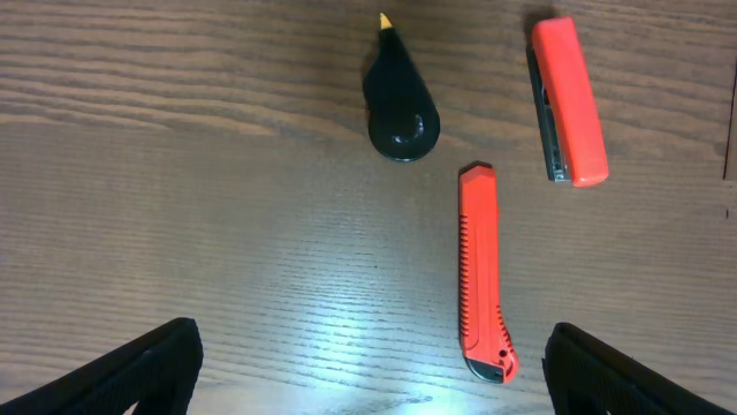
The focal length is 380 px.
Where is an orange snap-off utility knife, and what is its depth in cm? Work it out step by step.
Position in the image: (489, 353)
Edges: (467, 170), (494, 382)
Span in the image = √((494 − 467)² + (382 − 170)²) = 214 px
Physical span ≈ 14.6 cm
Distance = focal length × physical span ÷ span in the image = 380 × 14.6 ÷ 214 = 25.9 cm
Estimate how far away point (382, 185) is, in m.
0.262
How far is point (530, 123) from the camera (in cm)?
25.7
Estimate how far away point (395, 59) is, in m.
0.241
